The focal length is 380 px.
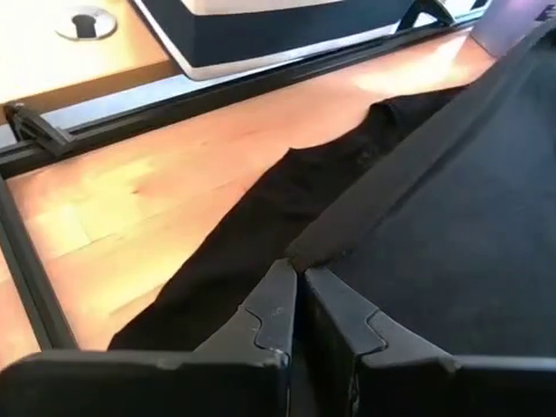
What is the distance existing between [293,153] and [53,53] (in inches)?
11.38

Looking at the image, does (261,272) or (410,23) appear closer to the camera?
(261,272)

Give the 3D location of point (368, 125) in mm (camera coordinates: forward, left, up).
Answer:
(476, -112, 103)

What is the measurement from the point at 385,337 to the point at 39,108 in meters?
0.423

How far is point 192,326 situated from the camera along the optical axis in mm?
293

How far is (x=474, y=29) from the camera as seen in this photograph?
0.687 metres

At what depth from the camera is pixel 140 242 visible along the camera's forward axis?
1.055ft

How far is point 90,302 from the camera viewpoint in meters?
0.284

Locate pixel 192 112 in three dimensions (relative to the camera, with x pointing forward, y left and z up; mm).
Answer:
(420, 97, 108)

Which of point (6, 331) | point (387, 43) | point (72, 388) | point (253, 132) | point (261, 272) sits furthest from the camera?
point (387, 43)

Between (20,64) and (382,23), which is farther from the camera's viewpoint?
(382,23)

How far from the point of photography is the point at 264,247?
0.344m

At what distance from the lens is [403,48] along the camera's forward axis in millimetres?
608

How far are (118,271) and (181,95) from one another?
0.214m

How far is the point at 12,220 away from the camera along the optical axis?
0.289 meters

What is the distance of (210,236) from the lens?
340 millimetres

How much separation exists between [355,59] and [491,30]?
0.960 ft

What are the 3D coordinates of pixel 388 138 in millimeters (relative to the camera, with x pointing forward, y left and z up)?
(471, -134, 86)

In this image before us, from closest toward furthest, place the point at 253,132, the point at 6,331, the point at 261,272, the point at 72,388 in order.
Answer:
the point at 72,388, the point at 6,331, the point at 261,272, the point at 253,132

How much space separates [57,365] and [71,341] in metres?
0.271

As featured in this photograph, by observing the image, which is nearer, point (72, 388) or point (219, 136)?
point (72, 388)

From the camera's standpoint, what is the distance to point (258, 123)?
1.434 feet

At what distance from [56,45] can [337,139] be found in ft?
1.114
